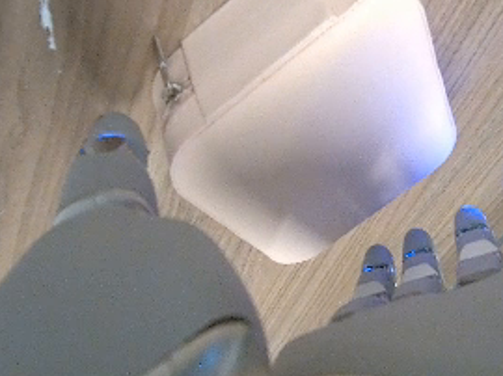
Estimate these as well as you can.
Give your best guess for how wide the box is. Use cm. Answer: 9.9 cm, roughly.
